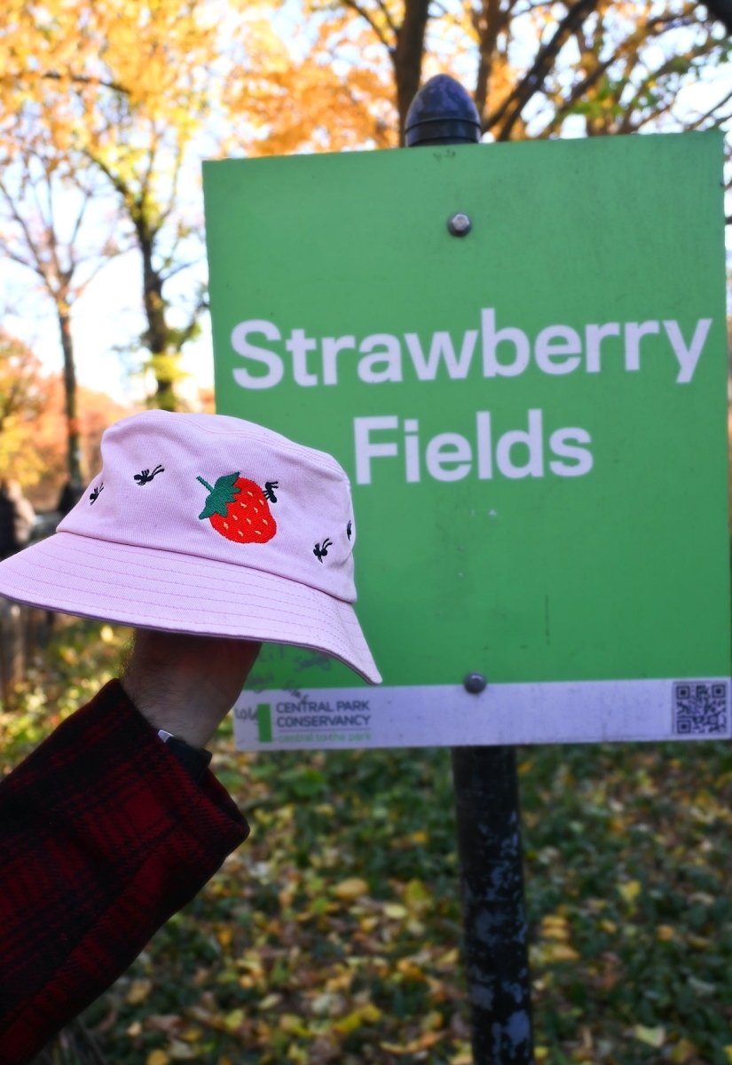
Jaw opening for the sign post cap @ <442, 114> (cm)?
About 6.8 cm.
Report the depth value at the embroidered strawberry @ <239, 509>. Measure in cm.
About 105.0 cm.
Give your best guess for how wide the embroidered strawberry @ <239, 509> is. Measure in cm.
About 5.1 cm.
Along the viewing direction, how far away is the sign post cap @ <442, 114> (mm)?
About 1363 mm.
